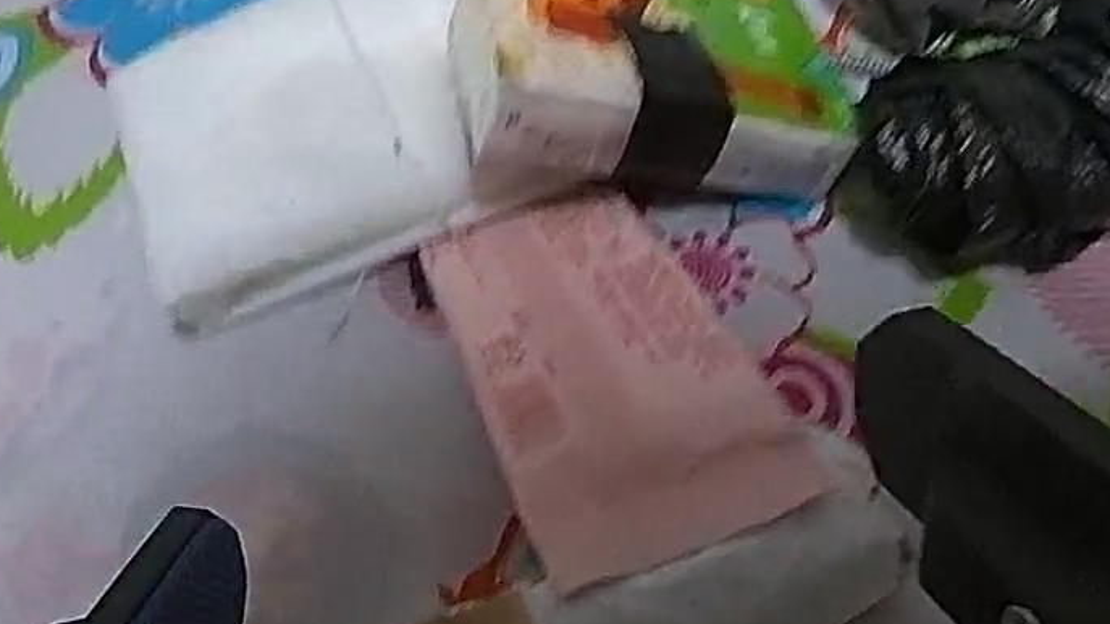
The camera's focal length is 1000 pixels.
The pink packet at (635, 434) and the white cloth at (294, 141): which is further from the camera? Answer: The white cloth
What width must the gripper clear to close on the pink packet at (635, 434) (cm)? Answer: Around 3.8 centimetres
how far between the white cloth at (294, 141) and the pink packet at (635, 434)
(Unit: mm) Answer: Around 90 millimetres
